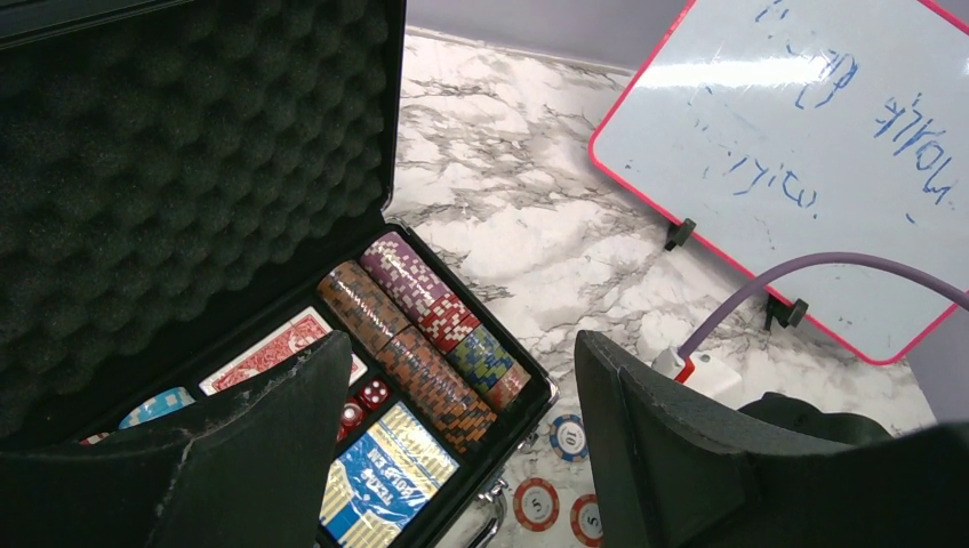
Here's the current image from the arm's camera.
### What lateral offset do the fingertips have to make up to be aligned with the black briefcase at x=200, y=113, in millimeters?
It's 131 mm to the left.

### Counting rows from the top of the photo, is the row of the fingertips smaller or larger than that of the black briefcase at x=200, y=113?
The row number is larger for the fingertips.

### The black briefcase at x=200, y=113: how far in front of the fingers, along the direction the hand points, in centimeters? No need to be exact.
Still 13 cm.

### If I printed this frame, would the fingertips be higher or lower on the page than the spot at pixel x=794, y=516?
In the frame, the fingertips appear higher than the spot at pixel x=794, y=516.

